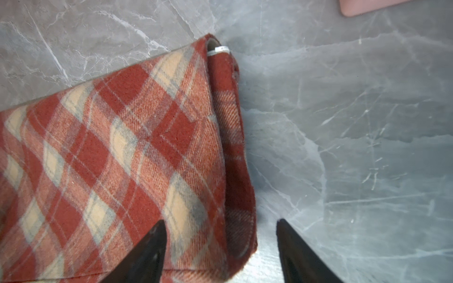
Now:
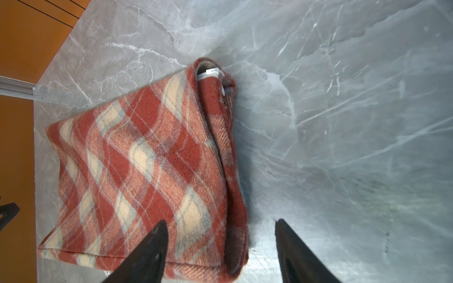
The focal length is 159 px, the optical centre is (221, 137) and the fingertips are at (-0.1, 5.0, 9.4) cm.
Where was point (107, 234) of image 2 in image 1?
[72, 249]
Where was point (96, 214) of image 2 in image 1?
[51, 228]
